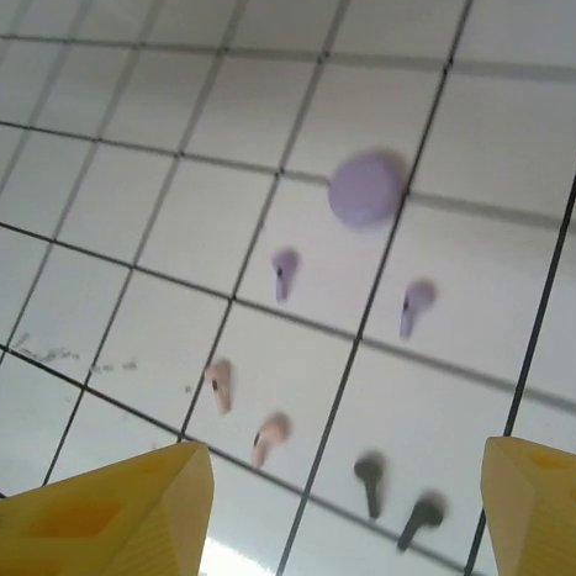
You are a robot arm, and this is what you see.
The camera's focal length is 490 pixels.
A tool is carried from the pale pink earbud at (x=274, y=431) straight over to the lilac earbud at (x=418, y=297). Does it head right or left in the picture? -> Right
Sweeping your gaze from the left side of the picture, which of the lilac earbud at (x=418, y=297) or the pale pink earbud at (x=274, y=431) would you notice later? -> The lilac earbud
